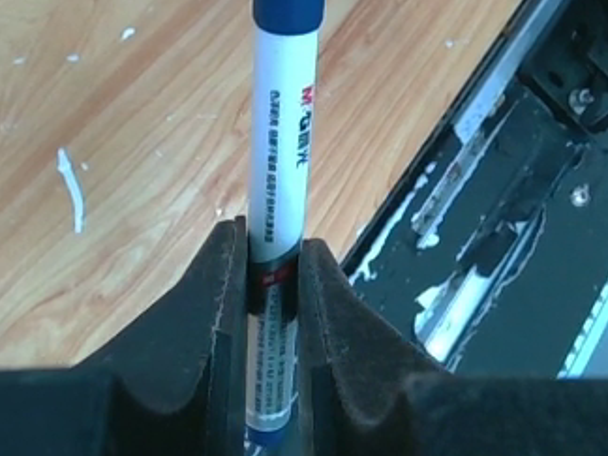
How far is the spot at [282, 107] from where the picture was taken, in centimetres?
11.6 cm.

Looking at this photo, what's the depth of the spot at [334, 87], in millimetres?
343 mm.

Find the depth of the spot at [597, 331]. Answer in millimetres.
387 mm.

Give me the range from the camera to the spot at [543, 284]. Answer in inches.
14.8 in.

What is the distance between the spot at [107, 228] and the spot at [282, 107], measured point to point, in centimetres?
19.5 cm.

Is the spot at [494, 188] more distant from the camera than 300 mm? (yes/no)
Yes.

